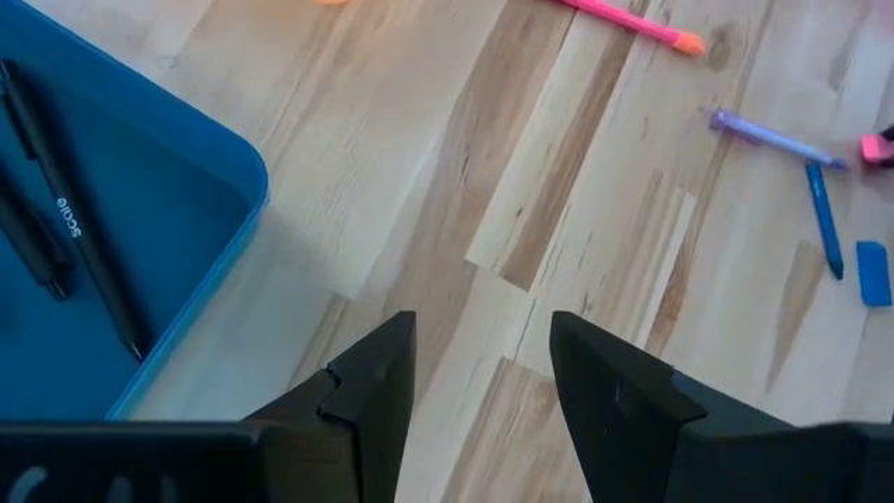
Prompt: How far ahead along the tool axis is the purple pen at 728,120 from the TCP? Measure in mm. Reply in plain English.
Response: The forward distance from the fingertips along the approach axis to the purple pen at 728,120 is 230 millimetres.

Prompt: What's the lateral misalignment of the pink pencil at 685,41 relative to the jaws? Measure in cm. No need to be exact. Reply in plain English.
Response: With respect to the gripper tips, the lateral displacement of the pink pencil at 685,41 is 15 centimetres right.

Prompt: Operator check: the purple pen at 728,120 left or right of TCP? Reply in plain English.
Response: Horizontally, the purple pen at 728,120 is offset from the gripper to the right.

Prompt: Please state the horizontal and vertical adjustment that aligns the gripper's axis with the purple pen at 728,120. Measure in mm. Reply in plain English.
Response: In the tool frame, pointing the fingers straight at the purple pen at 728,120 calls for a shift of 183 millimetres right and 37 millimetres up.

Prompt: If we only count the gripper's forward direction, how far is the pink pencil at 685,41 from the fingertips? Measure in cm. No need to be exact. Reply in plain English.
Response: The axial distance from the jaws to the pink pencil at 685,41 is 24 centimetres.

